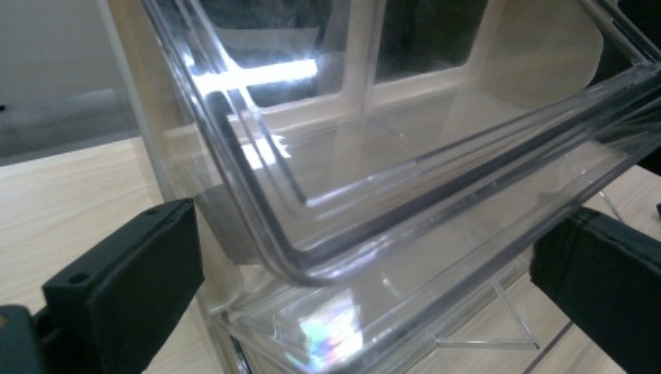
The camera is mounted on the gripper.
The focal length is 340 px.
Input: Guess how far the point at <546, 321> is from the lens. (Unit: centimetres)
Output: Close to 26.1 centimetres.
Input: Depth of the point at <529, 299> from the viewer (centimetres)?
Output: It's about 27.4 centimetres away.
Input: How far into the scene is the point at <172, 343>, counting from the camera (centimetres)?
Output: I'd say 22.2 centimetres.
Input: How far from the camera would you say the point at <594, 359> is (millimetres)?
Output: That's 242 millimetres.
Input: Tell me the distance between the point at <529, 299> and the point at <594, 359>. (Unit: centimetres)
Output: Best guess: 5.3 centimetres.
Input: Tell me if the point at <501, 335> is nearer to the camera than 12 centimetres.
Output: No.
